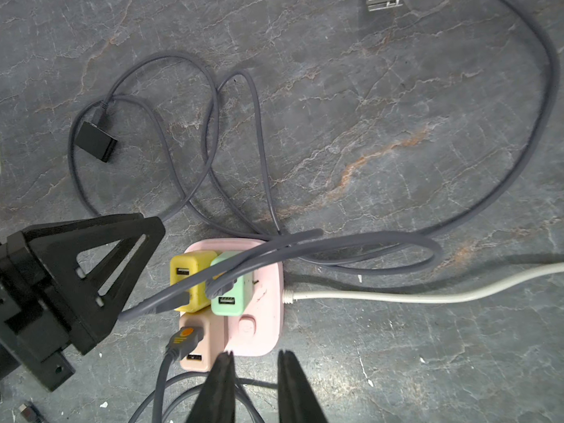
Query: At what distance from the camera does pixel <76, 395> appear? (in inches) Roughly is fine. Answer in a sentence.
Result: Looking through the camera, pixel <76, 395> is about 12 inches away.
Query: Measure how far pixel <275, 412> and pixel <76, 395> are from each other. (in inches) Roughly is fine. Answer in a sentence.
Result: Pixel <275, 412> and pixel <76, 395> are 10 inches apart.
Query: How far back from the lens is pixel <328, 247>? (in inches) Roughly is fine. Answer in a sentence.
Result: From the lens, pixel <328, 247> is about 10 inches away.
Query: What is the distance between the camera and pixel <270, 7>? (in inches) Roughly is fine. Answer in a sentence.
Result: In this image, the depth of pixel <270, 7> is roughly 11 inches.
